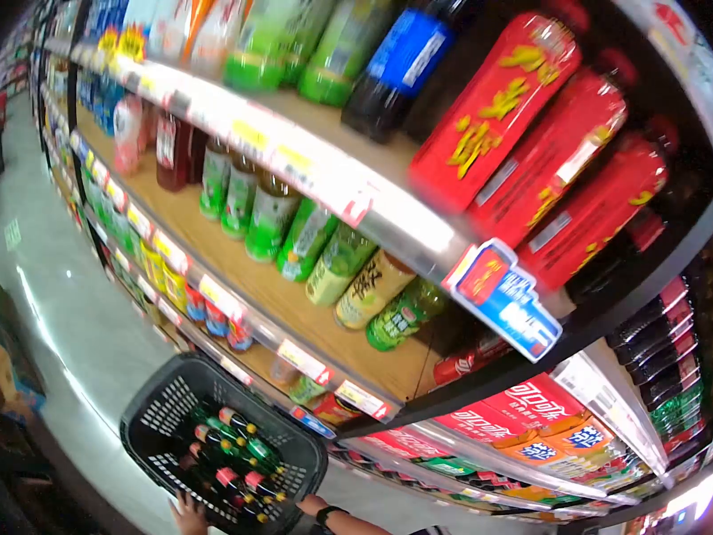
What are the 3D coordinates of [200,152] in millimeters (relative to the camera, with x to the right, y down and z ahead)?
(-312, -231, 452)

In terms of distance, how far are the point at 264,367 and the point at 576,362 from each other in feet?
2.118

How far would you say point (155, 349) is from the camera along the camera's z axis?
3.440ft

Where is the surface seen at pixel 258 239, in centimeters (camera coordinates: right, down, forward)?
(-16.1, -4.6, 43.0)

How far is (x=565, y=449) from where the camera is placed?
34.1 cm

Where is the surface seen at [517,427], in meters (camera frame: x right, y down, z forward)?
(0.280, 0.275, 0.356)

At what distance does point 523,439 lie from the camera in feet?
1.244

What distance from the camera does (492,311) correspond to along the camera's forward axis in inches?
8.58

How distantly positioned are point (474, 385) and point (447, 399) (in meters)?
0.066

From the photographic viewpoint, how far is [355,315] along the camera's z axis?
432mm

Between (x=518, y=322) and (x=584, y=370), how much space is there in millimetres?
136

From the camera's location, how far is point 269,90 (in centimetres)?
23.7

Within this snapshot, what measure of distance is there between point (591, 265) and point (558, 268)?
0.500 feet

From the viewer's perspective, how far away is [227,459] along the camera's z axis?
683 mm

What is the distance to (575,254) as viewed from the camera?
0.192 metres

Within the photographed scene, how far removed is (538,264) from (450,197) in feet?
0.366

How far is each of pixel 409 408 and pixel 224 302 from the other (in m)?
0.356

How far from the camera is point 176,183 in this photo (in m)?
0.456
